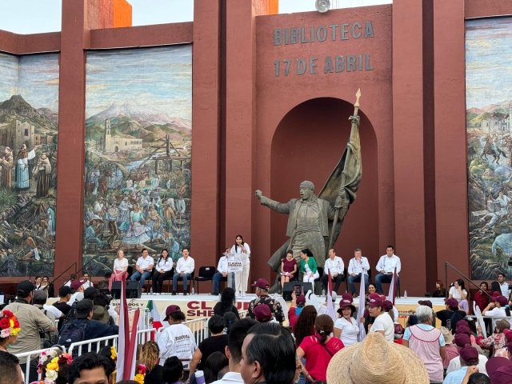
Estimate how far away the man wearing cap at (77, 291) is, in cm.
1166.4
